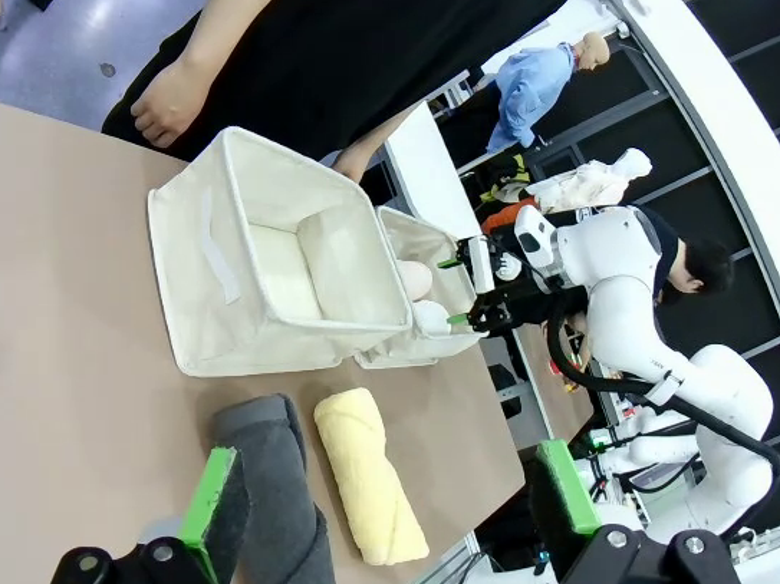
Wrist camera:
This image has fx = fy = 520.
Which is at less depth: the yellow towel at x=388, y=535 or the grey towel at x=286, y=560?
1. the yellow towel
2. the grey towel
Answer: 2
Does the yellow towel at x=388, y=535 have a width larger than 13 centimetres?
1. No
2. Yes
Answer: 1
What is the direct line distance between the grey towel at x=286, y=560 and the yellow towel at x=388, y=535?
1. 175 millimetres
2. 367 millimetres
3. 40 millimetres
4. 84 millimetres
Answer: 1
